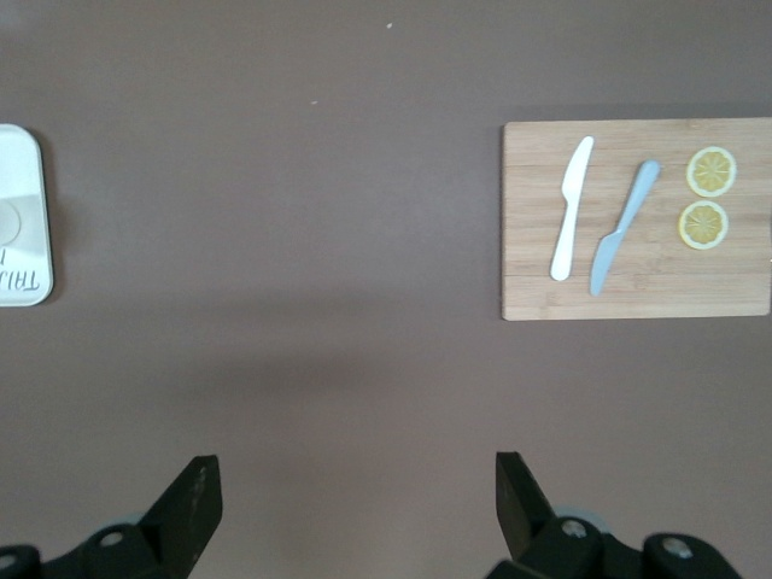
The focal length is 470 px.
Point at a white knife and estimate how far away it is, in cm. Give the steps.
Pixel: (577, 165)
Edge pixels: (556, 279), (582, 140)
Span in the image = √((582 - 556)² + (279 - 140)²) = 141 px
Actual span ≈ 16.6 cm
Distance = focal length · actual span / span in the image = 470 · 16.6 / 141 = 55.3 cm
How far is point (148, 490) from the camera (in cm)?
61.4
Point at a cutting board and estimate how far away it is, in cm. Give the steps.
Pixel: (660, 278)
Edge pixels: (635, 119), (638, 317)
Span in the image = √((638 - 635)² + (317 - 119)²) = 198 px
Actual span ≈ 23.6 cm
Distance = focal length · actual span / span in the image = 470 · 23.6 / 198 = 56.0 cm
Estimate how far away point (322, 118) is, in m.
0.564
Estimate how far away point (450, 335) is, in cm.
59.0
